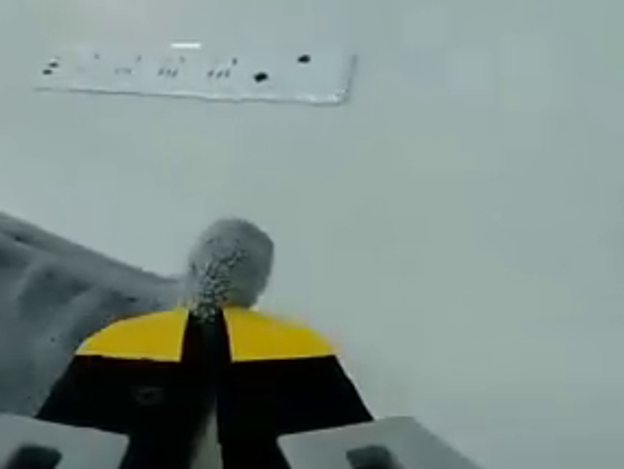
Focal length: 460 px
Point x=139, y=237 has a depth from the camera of 23.7 centimeters.
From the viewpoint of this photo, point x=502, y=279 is 20.5 centimeters away.
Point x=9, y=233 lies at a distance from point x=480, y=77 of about 31.0 centimeters.
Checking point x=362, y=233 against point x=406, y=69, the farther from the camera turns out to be point x=406, y=69.
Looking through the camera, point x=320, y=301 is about 21.1 centimeters away.
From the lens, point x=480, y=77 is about 27.3 centimeters away.
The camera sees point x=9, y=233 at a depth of 23.8 centimeters.
